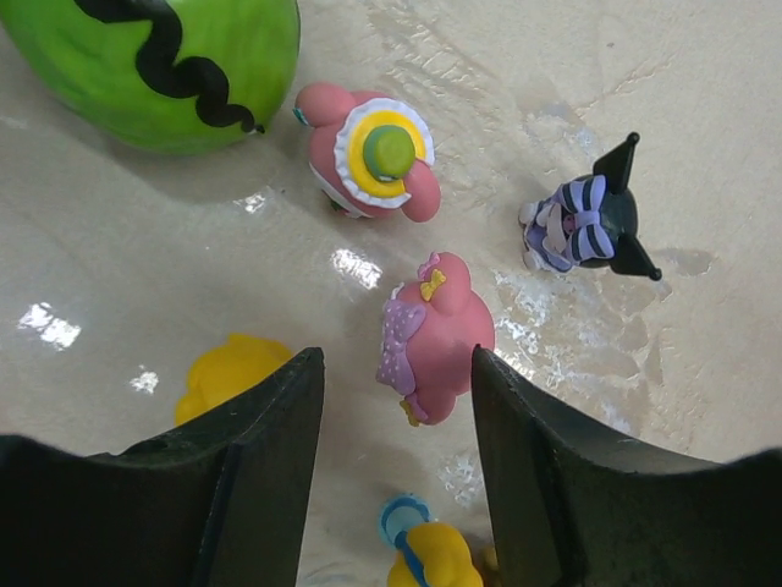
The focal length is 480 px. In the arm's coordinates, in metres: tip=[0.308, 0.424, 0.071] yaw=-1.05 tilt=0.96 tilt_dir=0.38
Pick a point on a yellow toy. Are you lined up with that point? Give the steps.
Yellow toy: at (237, 366)
Spot straight below the gripper: (394, 358)
Offset right in the picture ≈ -0.049 m
Offset up in the picture ≈ -0.002 m
Picture right, in the arm's axes = (cos(yaw), sin(yaw)) = (cos(-1.05), sin(-1.05)) = (0.498, -0.867)
Picture up, in the arm's axes = (-sin(yaw), cos(yaw)) = (0.867, 0.498)
Move = offset right · picture right + offset up · picture up = -0.049 · (0.498, -0.867) + (-0.002) · (0.867, 0.498) = (-0.026, 0.041) m
New position = tip + move = (0.308, 0.424) + (-0.026, 0.041) = (0.282, 0.465) m
Length of the move = √((-0.026)² + 0.041²) = 0.049 m
Lined up (within 0.02 m)? 0.049 ≥ 0.02, so no
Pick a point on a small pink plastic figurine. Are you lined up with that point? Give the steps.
Small pink plastic figurine: at (370, 143)
Spot straight below the gripper: (394, 358)
Offset right in the picture ≈ -0.010 m
Offset up in the picture ≈ 0.065 m
Picture right, in the arm's axes = (cos(yaw), sin(yaw)) = (cos(-1.05), sin(-1.05)) = (0.498, -0.867)
Picture up, in the arm's axes = (-sin(yaw), cos(yaw)) = (0.867, 0.498)
Move = offset right · picture right + offset up · picture up = -0.010 · (0.498, -0.867) + 0.065 · (0.867, 0.498) = (0.051, 0.041) m
New position = tip + move = (0.308, 0.424) + (0.051, 0.041) = (0.359, 0.465) m
Length of the move = √(0.051² + 0.041²) = 0.065 m
Lined up (within 0.02 m)? 0.065 ≥ 0.02, so no
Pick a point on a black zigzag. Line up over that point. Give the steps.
Black zigzag: at (197, 76)
Spot straight below the gripper: (394, 358)
Offset right in the picture ≈ -0.058 m
Offset up in the picture ≈ 0.076 m
Picture right, in the arm's axes = (cos(yaw), sin(yaw)) = (cos(-1.05), sin(-1.05)) = (0.498, -0.867)
Picture up, in the arm's axes = (-sin(yaw), cos(yaw)) = (0.867, 0.498)
Move = offset right · picture right + offset up · picture up = -0.058 · (0.498, -0.867) + 0.076 · (0.867, 0.498) = (0.037, 0.088) m
New position = tip + move = (0.308, 0.424) + (0.037, 0.088) = (0.345, 0.512) m
Length of the move = √(0.037² + 0.088²) = 0.095 m
Lined up to begin with (within 0.02 m)? 0.095 ≥ 0.02, so no
